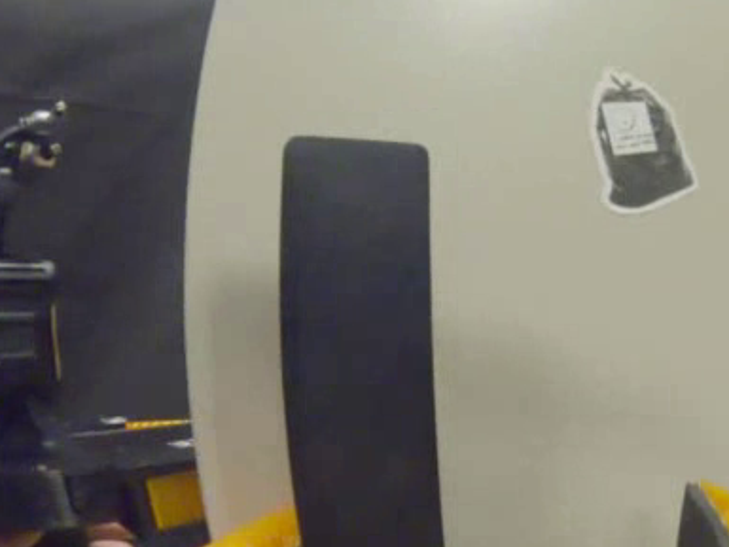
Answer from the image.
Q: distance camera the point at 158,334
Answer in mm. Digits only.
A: 926
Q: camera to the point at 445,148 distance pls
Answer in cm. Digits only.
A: 15.4
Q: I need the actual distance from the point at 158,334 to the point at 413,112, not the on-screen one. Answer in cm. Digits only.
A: 86.1
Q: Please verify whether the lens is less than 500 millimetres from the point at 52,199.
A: no
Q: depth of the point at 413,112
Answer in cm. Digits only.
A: 15.2
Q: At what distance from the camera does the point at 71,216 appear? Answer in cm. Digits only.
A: 97.6
